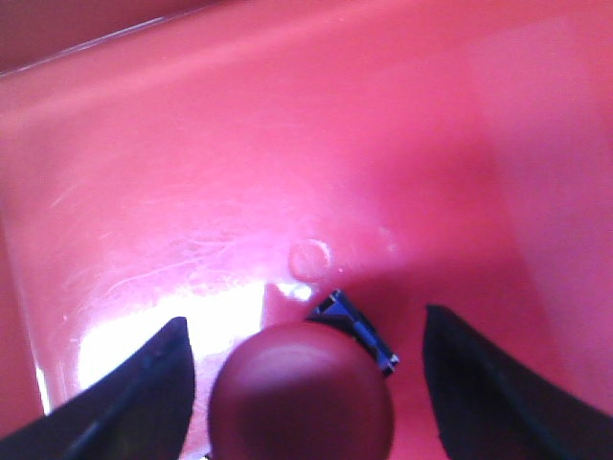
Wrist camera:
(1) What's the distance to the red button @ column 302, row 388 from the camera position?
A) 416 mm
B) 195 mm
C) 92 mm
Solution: C) 92 mm
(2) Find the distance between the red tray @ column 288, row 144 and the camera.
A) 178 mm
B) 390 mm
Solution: A) 178 mm
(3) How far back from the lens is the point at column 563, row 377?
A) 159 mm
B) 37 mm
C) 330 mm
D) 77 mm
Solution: A) 159 mm
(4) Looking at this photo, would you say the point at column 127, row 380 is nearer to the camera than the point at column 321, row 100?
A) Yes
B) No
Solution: A) Yes
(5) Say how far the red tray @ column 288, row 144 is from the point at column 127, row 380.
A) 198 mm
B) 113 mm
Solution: B) 113 mm
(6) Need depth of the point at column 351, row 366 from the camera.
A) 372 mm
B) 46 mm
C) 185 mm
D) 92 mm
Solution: D) 92 mm
